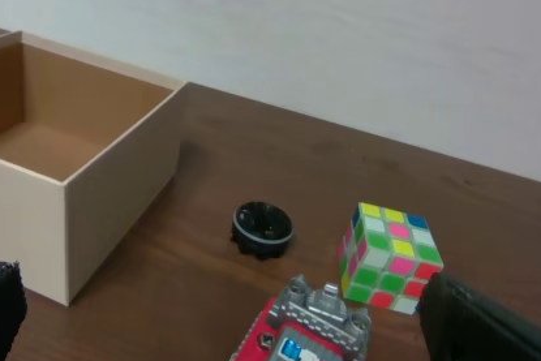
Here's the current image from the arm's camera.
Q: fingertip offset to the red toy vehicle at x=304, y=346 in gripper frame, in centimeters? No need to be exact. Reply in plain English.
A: Looks like 4 centimeters to the right, 11 centimeters down and 8 centimeters forward.
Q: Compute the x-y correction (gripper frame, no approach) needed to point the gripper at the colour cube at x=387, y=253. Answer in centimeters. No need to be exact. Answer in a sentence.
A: To line the gripper up with the colour cube at x=387, y=253 in its own frame, it should move 12 centimeters to the right and 12 centimeters down.
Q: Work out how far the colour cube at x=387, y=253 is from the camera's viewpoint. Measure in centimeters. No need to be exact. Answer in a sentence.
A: It's 30 centimeters away.
